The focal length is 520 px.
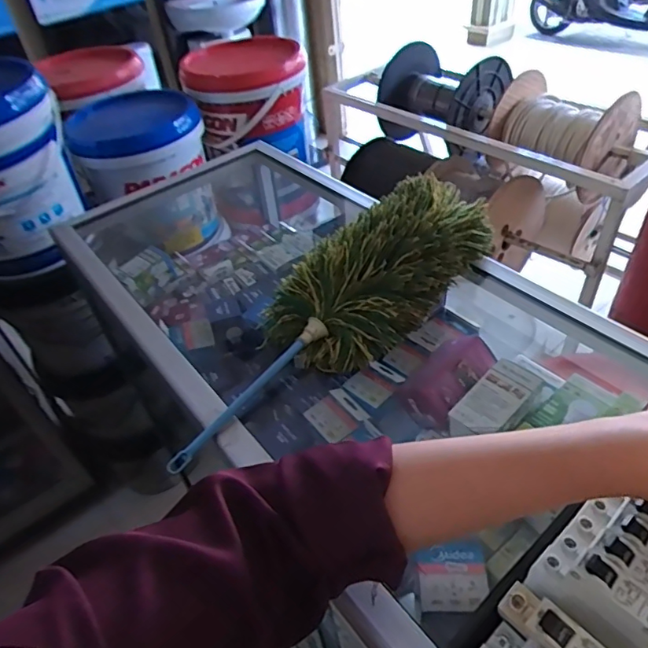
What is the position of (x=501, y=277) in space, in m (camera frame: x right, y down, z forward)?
(0.214, -0.057, 0.624)

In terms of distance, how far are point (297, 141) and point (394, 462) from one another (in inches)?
48.54

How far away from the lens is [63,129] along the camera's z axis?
35.43 inches

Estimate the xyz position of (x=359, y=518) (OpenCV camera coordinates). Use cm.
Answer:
(2.0, 10.7, 28.5)

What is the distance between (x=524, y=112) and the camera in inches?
53.71

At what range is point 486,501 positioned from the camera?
0.909 ft

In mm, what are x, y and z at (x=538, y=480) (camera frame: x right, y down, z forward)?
(112, 82, 271)

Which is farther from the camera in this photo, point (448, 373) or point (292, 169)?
point (292, 169)

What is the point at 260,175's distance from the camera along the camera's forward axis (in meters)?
0.957

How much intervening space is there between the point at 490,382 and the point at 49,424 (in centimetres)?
134.1

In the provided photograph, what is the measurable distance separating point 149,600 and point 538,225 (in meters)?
1.498

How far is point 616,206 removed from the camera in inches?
44.82

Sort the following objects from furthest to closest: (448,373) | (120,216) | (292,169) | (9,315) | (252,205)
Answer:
(252,205), (9,315), (292,169), (120,216), (448,373)

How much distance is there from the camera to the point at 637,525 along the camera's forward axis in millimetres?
286

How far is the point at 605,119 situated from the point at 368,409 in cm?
98.5

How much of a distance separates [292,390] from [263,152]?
0.494 meters

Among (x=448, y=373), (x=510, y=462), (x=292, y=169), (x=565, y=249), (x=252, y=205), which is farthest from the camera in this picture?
(x=565, y=249)

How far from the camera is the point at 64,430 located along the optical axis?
147.1 centimetres

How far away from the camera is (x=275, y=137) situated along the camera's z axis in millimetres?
1309

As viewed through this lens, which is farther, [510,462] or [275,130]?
[275,130]

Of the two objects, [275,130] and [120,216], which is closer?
[120,216]

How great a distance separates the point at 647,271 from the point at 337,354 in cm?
112.2

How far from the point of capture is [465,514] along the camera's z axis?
0.921ft
